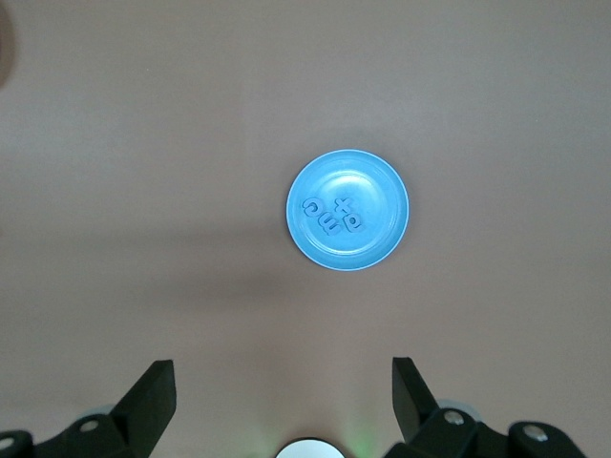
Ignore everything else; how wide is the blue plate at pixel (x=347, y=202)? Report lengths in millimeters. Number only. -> 196
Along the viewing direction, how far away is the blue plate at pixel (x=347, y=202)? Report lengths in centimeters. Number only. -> 61.1
